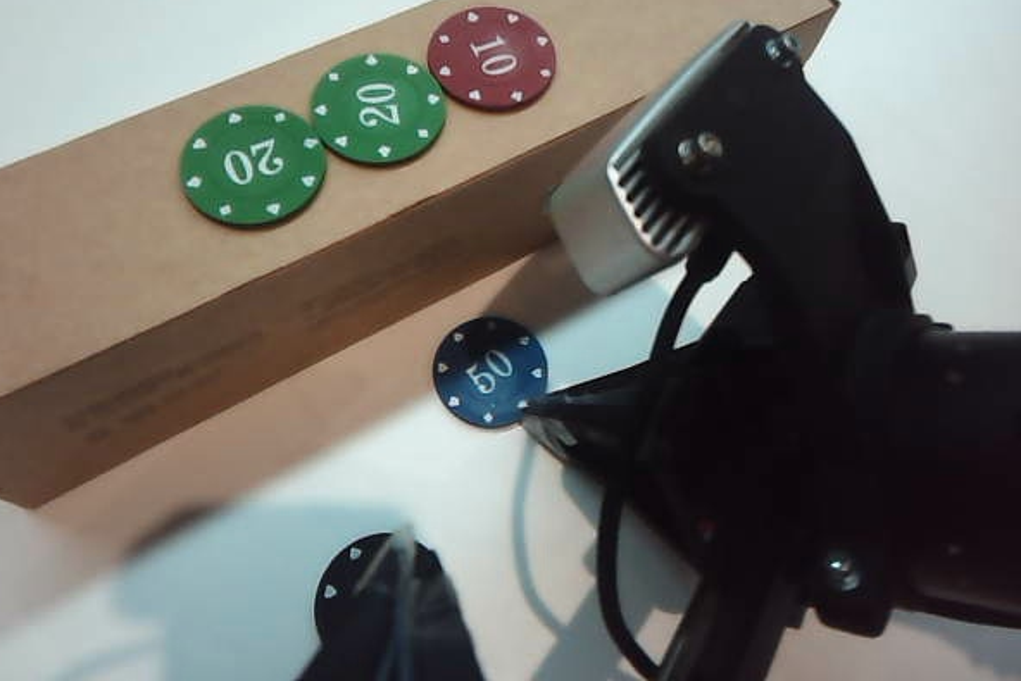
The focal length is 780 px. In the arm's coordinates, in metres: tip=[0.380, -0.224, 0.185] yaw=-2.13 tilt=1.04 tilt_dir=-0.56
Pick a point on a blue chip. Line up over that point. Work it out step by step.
Blue chip: at (490, 373)
Where the gripper would land: (445, 671)
Error right in the picture ≈ 0.012 m
Error up in the picture ≈ 0.088 m
Picture right, in the arm's axes = (cos(yaw), sin(yaw)) = (cos(-2.13), sin(-2.13)) = (-0.531, -0.848)
Picture up, in the arm's axes = (-sin(yaw), cos(yaw)) = (0.848, -0.531)
Move = error right * picture right + error up * picture up = 0.012 * (-0.531, -0.848) + 0.088 * (0.848, -0.531) = (0.068, -0.057) m
New position = tip + move = (0.380, -0.224) + (0.068, -0.057) = (0.448, -0.281) m
Length of the move = sqrt(0.068^2 + (-0.057)^2) = 0.089 m
Already lined up (within 0.02 m)? 0.089 >= 0.02, so no
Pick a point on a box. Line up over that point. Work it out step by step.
Box: at (123, 231)
Where the gripper would land: (445, 671)
Error right in the picture ≈ -0.085 m
Error up in the picture ≈ 0.096 m
Picture right, in the arm's axes = (cos(yaw), sin(yaw)) = (cos(-2.13), sin(-2.13)) = (-0.531, -0.848)
Picture up, in the arm's axes = (-sin(yaw), cos(yaw)) = (0.848, -0.531)
Move = error right * picture right + error up * picture up = -0.085 * (-0.531, -0.848) + 0.096 * (0.848, -0.531) = (0.127, 0.021) m
New position = tip + move = (0.380, -0.224) + (0.127, 0.021) = (0.507, -0.203) m
Length of the move = sqrt(0.127^2 + 0.021^2) = 0.129 m
Already lined up (within 0.02 m)? 0.129 >= 0.02, so no
